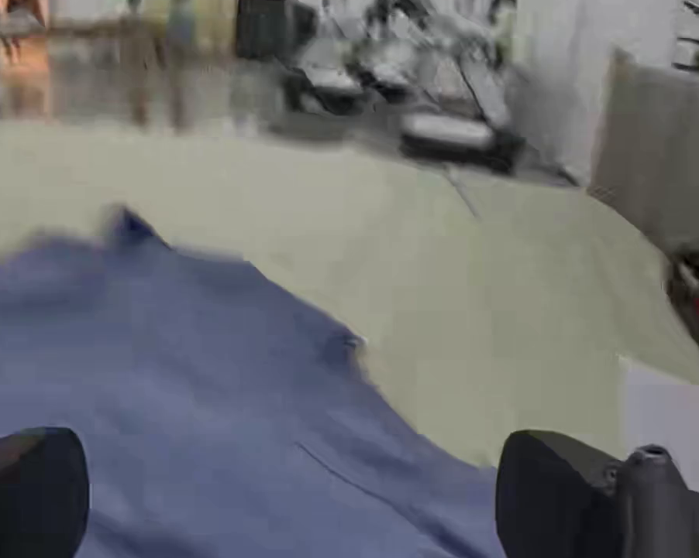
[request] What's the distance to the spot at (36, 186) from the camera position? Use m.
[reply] 0.649 m
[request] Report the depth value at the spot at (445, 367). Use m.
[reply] 0.432 m
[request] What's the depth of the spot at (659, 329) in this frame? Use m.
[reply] 0.534 m
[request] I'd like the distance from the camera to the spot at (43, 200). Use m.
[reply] 0.603 m
